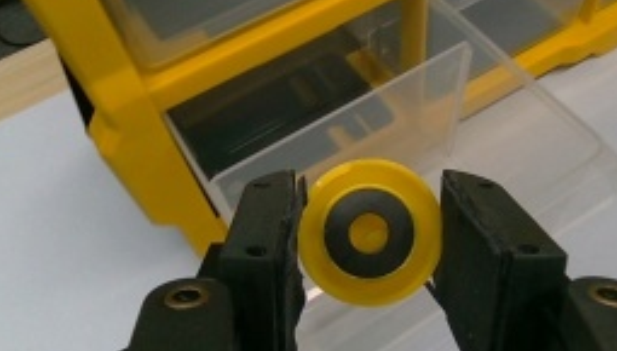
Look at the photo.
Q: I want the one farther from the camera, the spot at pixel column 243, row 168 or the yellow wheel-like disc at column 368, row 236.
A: The spot at pixel column 243, row 168 is the more distant one.
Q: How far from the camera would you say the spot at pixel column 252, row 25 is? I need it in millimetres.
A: The camera is 194 mm from the spot at pixel column 252, row 25.
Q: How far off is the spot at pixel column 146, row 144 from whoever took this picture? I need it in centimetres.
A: Around 18.9 cm.
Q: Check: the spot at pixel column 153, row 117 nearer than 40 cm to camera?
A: yes
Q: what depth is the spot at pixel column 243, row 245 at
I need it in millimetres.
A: It's roughly 79 mm from the lens.
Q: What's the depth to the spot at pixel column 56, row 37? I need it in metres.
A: Estimated at 0.156 m.
